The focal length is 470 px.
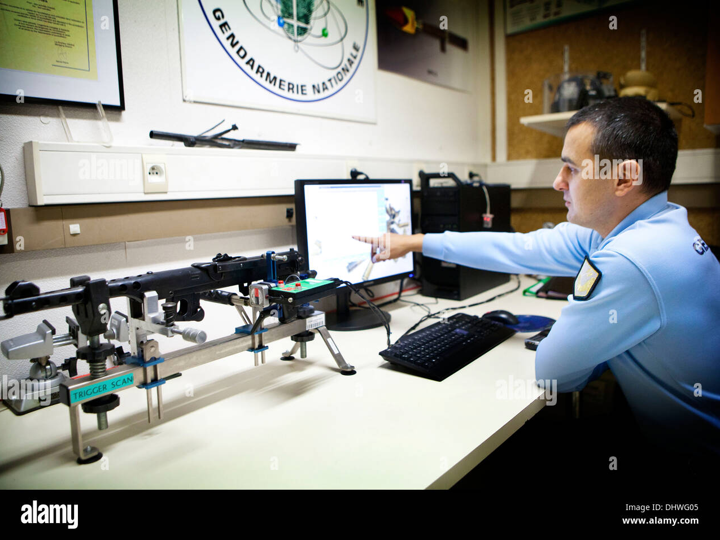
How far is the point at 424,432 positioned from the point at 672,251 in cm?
61

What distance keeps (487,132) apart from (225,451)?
7.63 ft

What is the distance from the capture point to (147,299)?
85 centimetres

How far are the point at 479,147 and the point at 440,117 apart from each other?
0.44 m

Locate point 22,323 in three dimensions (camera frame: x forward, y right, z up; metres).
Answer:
(1.02, -0.73, -0.11)

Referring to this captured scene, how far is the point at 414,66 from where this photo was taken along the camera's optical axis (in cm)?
209

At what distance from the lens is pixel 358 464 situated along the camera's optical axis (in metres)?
0.74

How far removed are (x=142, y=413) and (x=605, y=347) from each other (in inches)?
36.8

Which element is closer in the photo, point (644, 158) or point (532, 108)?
point (644, 158)

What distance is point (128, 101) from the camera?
1.16 metres

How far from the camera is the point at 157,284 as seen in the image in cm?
83

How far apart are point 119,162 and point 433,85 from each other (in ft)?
5.19

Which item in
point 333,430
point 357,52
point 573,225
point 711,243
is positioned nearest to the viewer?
point 333,430

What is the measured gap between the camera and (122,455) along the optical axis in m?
0.78

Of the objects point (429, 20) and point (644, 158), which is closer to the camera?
point (644, 158)

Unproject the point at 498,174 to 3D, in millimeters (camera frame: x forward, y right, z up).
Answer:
(2594, 762, 522)

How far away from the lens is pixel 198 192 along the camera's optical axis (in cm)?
124

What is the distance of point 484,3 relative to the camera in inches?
101

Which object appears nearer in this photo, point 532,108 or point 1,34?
point 1,34

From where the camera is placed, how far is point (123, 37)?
114cm

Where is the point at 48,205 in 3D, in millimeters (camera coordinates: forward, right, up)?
(1025, -676, 139)

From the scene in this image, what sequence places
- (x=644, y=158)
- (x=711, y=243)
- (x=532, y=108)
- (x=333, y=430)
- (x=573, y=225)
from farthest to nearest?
(x=532, y=108)
(x=711, y=243)
(x=573, y=225)
(x=644, y=158)
(x=333, y=430)

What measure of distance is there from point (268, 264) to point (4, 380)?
0.60 meters
